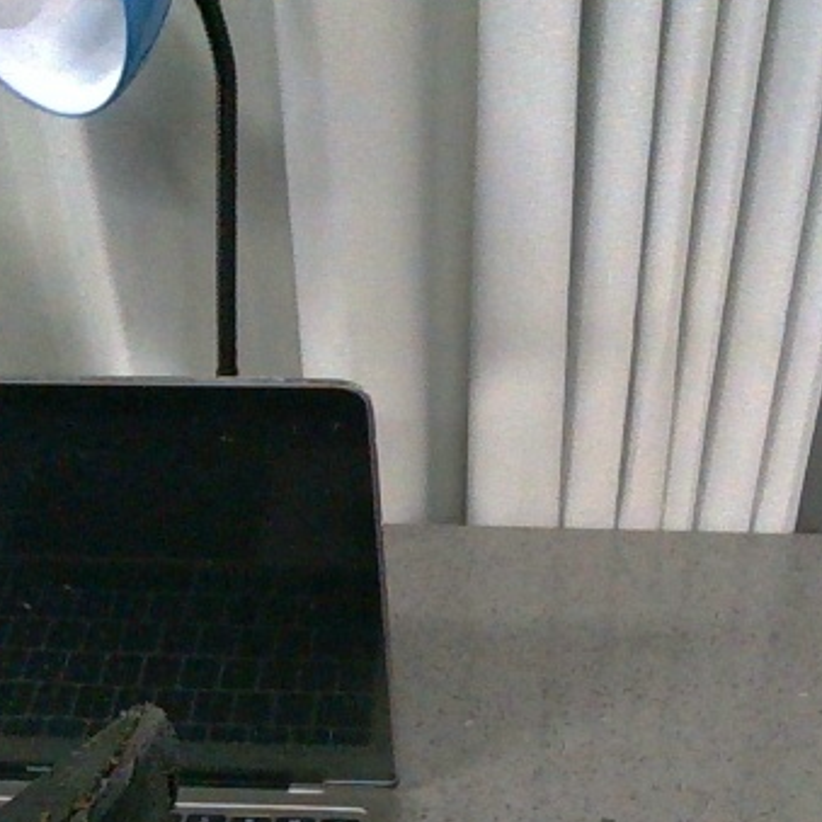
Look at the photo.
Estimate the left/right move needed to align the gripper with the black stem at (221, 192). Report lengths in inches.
left by 5.0

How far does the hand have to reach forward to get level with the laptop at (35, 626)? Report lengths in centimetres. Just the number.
22.8

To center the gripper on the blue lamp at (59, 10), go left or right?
left

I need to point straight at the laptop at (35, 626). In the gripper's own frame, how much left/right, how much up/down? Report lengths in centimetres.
left by 17.8 and down by 15.5

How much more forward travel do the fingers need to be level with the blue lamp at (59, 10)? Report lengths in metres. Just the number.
0.323

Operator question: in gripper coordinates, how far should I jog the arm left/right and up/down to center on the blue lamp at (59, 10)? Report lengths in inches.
left by 6.3 and up by 2.2

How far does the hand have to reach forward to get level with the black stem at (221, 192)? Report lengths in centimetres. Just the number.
39.7

